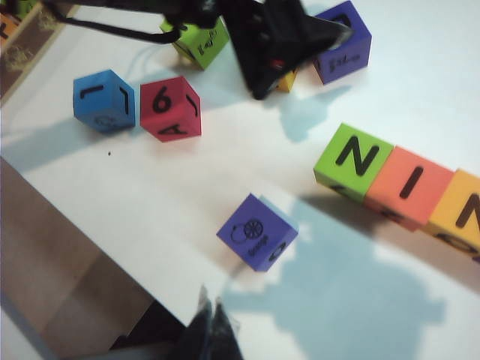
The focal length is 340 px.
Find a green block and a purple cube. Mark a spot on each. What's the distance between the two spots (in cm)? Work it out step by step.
Green block: at (347, 168), depth ≈ 30.7 cm
Purple cube: at (257, 232), depth ≈ 31.5 cm
Gap across the image ≈ 10.0 cm
Depth gap = 31.5 − 30.7 = 0.8 cm
Total distance = √(gap across the image² + depth gap²) = √(10.0² + 0.8²) = 10.0 cm
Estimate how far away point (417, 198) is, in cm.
28.5
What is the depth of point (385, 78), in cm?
37.3
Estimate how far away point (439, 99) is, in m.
0.35
